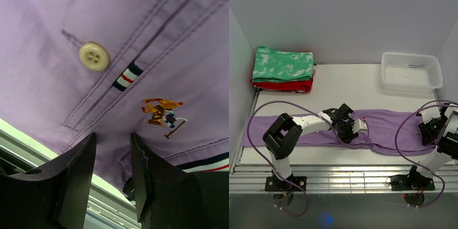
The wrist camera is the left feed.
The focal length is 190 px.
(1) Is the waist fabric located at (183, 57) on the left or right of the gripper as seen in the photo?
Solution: right
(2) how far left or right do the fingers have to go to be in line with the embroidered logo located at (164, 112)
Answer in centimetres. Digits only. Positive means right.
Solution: +3.4
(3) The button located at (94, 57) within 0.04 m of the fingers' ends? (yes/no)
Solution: No.
